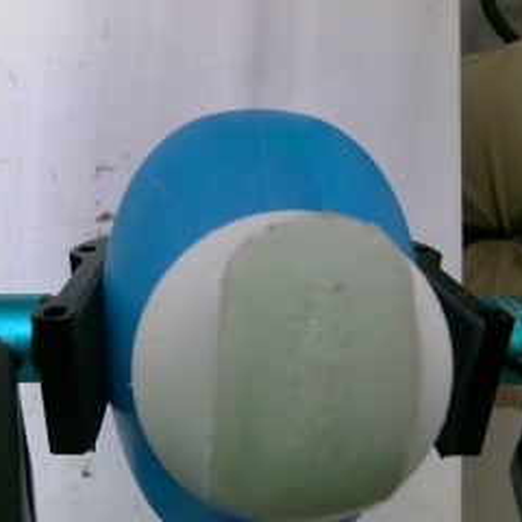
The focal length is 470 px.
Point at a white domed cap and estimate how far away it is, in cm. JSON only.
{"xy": [294, 353], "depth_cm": 6.2}
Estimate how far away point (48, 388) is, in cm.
8.4
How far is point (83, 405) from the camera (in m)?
0.086
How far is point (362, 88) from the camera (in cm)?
31.2
